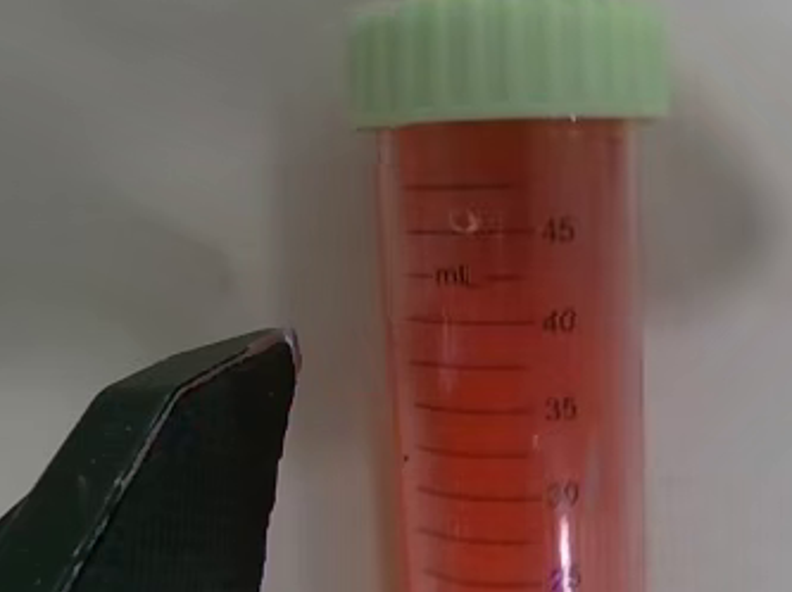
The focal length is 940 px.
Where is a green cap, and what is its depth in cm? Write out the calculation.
Position in the image: (486, 53)
Edge pixels: (354, 60), (667, 51)
Apparent span = sqrt((667 - 354)**2 + (60 - 51)**2) = 313 px
True span ~ 3.3 cm
Distance from the camera = focal length * true span / apparent span = 940 * 3.3 / 313 = 9.9 cm
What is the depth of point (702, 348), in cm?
12.0
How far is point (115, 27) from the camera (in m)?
0.106
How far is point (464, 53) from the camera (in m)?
0.090
